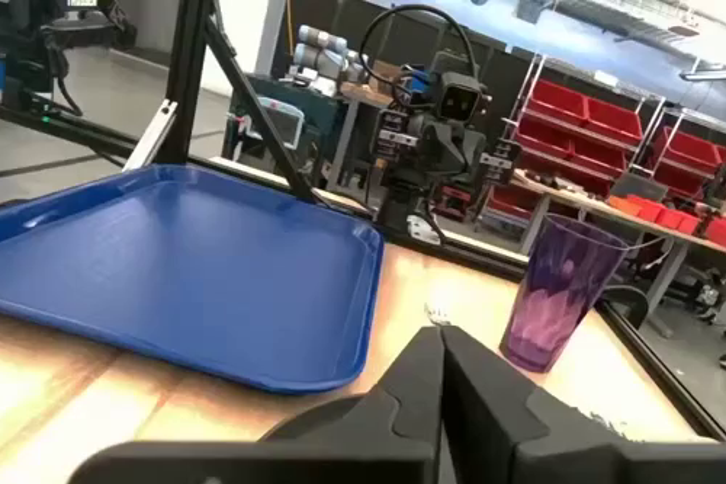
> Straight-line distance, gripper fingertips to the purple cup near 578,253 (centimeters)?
Roughly 37.4cm.
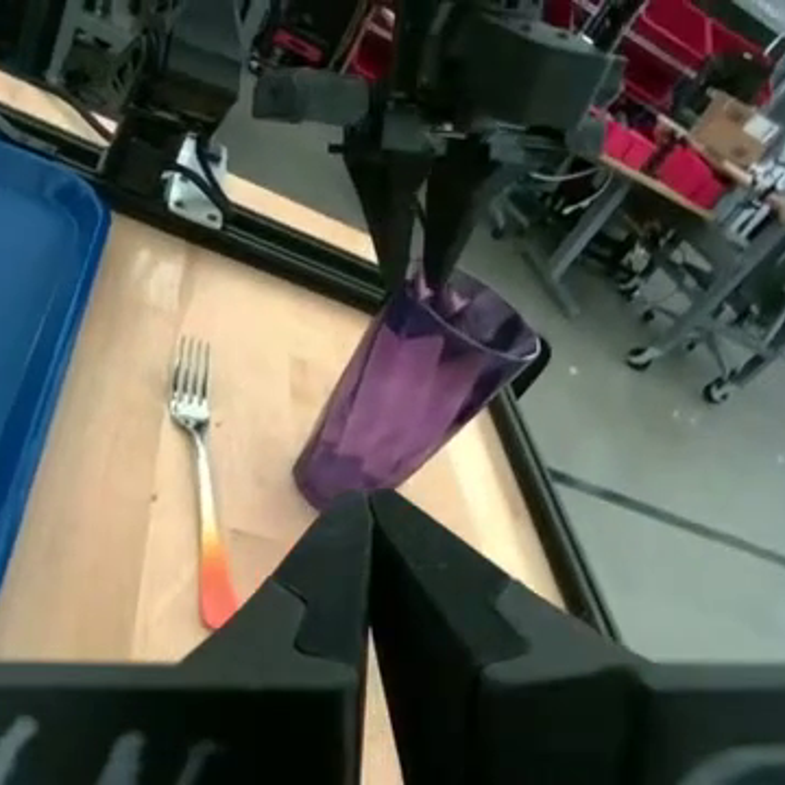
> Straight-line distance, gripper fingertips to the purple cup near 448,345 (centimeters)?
Roughly 25.2cm.
